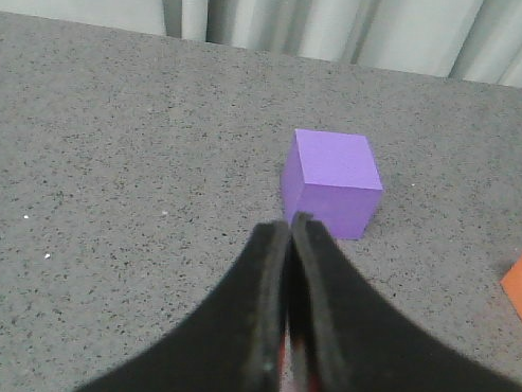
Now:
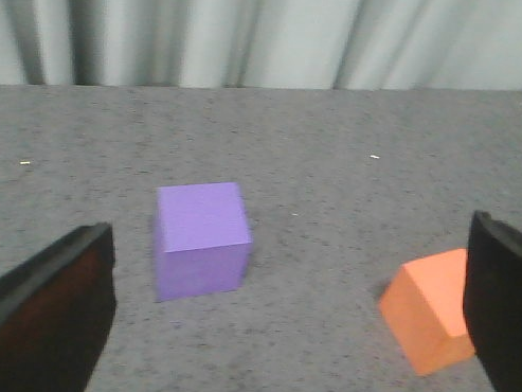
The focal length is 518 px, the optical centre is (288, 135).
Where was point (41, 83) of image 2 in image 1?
[179, 37]
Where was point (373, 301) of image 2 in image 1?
[495, 277]
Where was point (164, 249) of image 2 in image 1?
[301, 180]
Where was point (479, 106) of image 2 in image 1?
out of view
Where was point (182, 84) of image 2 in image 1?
[302, 55]
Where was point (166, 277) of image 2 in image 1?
[299, 211]
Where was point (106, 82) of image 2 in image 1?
[234, 44]
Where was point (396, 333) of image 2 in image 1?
[520, 309]
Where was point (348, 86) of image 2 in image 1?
[465, 78]
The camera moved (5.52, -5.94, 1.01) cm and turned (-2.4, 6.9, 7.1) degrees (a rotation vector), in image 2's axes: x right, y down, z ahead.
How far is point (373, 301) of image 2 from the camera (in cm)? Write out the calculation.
Match in image 1: (495, 277)
Lens distortion: small
With the camera's turn undone = (495, 277) rotated by (2.4, -6.9, -7.1) degrees = (438, 227)
Shift in y = 227 − 301 = -74 px
Pixels from centre = 227 − 135 = 92 px
Depth = (focal length × move down − pixels from centre × move ahead) / shift = (518 × (-5.94) − 92 × 1.01) / (-74) = (-3076.92 − 92.92) / (-74) = -3169.84 / (-74) = 42.8 cm
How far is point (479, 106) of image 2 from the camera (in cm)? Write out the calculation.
Match in image 1: out of view, so can't triangulate
Depth by eye ≈ 69.7 cm
